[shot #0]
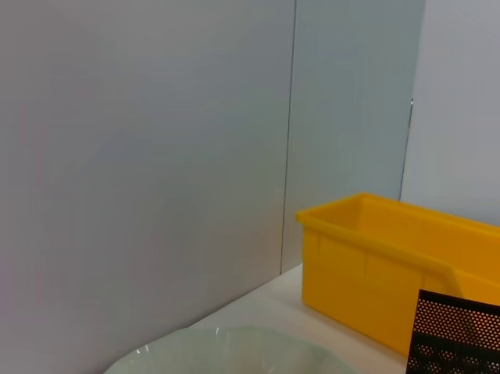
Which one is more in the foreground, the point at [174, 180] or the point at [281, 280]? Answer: the point at [174, 180]
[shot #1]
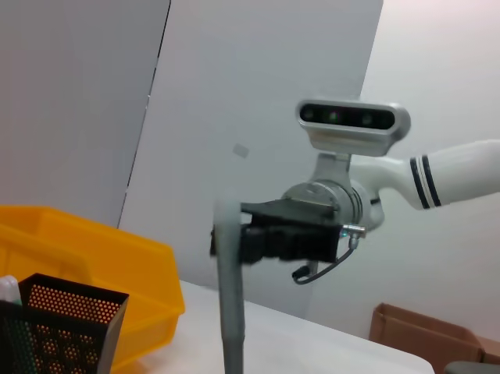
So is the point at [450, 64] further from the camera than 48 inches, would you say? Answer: yes
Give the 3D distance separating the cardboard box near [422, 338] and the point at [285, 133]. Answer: approx. 74.9 inches
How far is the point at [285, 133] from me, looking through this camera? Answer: approx. 36.6 inches
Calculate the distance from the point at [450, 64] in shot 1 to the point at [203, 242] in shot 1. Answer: approx. 86.1 inches
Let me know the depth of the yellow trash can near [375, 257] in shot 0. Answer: approx. 19.3 inches
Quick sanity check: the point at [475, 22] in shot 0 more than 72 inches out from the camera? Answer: no
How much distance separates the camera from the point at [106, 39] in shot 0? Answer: approx. 15.5 inches
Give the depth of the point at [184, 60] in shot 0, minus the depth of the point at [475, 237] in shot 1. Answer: -91.7 inches
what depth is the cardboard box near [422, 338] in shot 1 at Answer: approx. 95.1 inches
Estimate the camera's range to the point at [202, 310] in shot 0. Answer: approx. 21.9 inches
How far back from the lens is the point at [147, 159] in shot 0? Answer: approx. 17.7 inches
